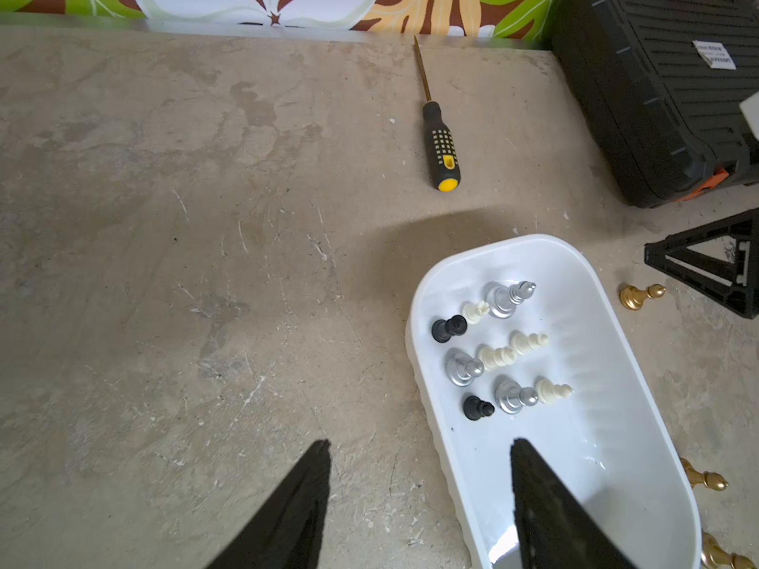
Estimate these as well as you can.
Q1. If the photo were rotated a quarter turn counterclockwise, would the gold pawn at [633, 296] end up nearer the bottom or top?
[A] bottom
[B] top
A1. [B]

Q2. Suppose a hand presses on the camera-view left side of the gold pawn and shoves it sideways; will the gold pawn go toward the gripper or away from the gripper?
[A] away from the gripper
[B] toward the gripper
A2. [A]

